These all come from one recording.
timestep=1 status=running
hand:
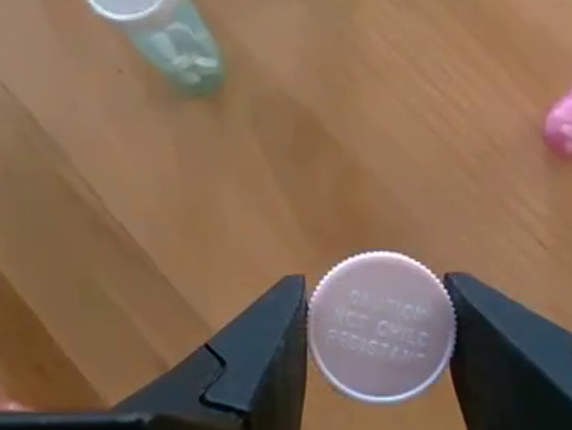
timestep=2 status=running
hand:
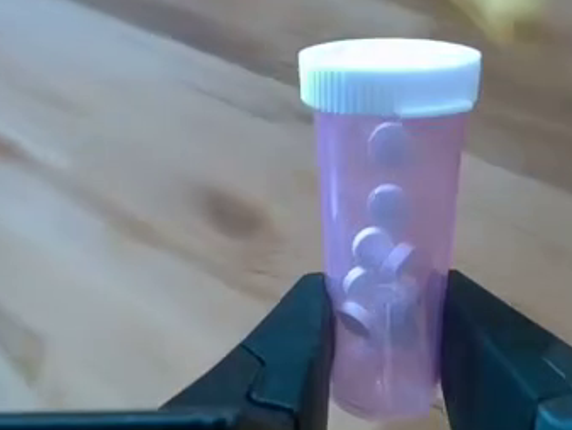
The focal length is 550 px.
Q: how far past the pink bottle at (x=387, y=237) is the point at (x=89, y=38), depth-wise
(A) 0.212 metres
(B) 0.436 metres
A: A
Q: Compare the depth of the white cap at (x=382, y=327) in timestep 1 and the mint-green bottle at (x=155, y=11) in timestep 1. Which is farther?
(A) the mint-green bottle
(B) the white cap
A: A
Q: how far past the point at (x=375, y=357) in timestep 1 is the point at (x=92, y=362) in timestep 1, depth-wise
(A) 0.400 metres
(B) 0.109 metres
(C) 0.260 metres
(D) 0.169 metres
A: C
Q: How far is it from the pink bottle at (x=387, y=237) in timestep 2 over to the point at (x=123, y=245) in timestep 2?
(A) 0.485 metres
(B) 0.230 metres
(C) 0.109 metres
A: B
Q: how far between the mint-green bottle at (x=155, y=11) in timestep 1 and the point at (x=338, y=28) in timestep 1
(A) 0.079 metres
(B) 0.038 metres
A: A
